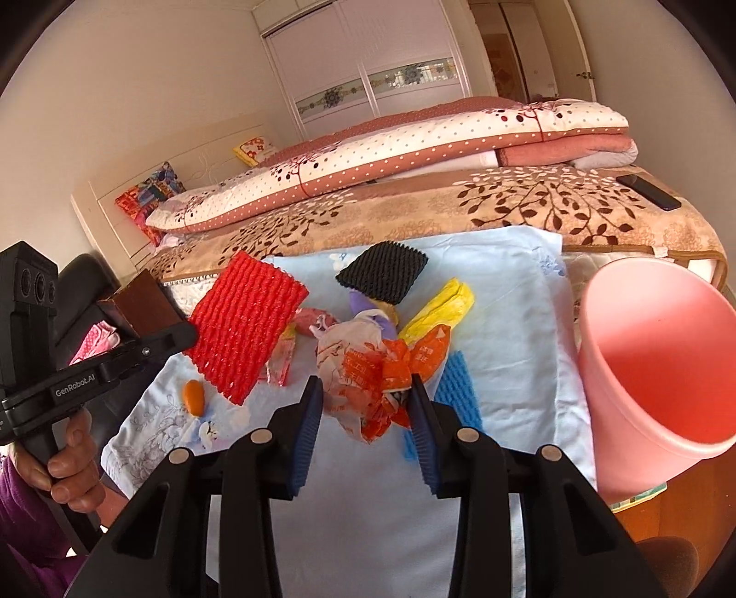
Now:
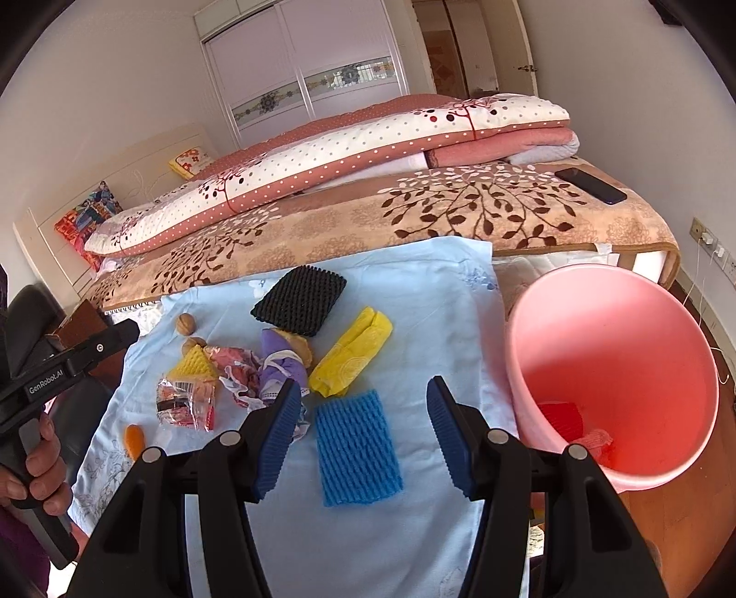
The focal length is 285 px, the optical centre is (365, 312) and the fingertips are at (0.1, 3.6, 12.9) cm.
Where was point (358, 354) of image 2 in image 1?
[445, 318]
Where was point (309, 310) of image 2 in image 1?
[394, 280]
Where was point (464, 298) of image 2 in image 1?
[540, 280]
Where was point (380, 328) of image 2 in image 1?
[465, 298]
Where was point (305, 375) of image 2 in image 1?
[395, 333]
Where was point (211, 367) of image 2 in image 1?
[289, 327]
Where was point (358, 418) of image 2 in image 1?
[444, 376]
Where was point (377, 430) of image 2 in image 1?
[462, 388]
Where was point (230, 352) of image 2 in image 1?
[314, 312]
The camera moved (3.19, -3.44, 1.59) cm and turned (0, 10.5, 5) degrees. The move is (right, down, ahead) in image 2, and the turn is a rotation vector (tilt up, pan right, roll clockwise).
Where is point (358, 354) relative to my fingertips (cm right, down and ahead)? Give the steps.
Match in image 1: (445, 318)
Lens distortion: small
With the camera's turn undone = (445, 318) rotated by (0, -10.5, -5) degrees = (391, 313)
Shift in y = 313 - 354 = -41 px
Pixels from centre = 313 - 312 = 1 px
Depth = (focal length · move down - pixels from centre · move ahead) / shift = (285 · (-3.44) - 1 · 1.59) / (-41) = (-980.4 - 1.59) / (-41) = -981.99 / (-41) = 24.0 cm
Right of the camera = (x - centre x) · depth / focal length = (358 - 365) · 24.0 / 285 = -0.6 cm
Down from the camera = (y - centre y) · depth / focal length = (354 - 312) · 24.0 / 285 = 3.5 cm
Offset = (right, down, depth) - fingertips = (-0.6, 3.5, 24.0) - (0.1, 3.6, 12.9) = (-0.7, -0.1, 11.1) cm
Is that point where the fingertips would close? no
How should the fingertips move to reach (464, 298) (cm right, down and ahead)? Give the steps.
Match in image 1: (540, 280)
Lens distortion: too large to triangulate
Depth ≈ 27.6 cm
Right of the camera ≈ 10.0 cm
Down from the camera ≈ -1.4 cm
Offset = (right, down, depth) - fingertips = (10.0, -1.4, 27.6) - (0.1, 3.6, 12.9) = (9.9, -5.0, 14.7) cm
Is that point where the fingertips would close? no
